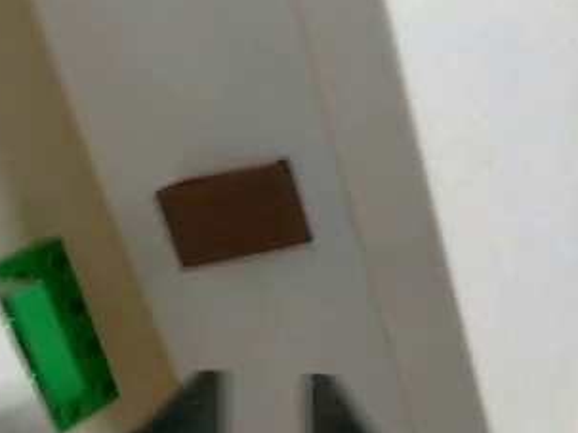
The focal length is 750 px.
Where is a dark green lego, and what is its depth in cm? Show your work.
Location: (35, 279)
Edges: (22, 251), (93, 413)
Size in the image = √((93 - 22)² + (413 - 251)²) = 177 px
Physical size ≈ 6.2 cm
Depth = focal length × physical size / size in the image = 750 × 6.2 / 177 = 26.3 cm
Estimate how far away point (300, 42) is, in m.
0.154
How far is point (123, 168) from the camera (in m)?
0.198
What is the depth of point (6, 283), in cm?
24.2
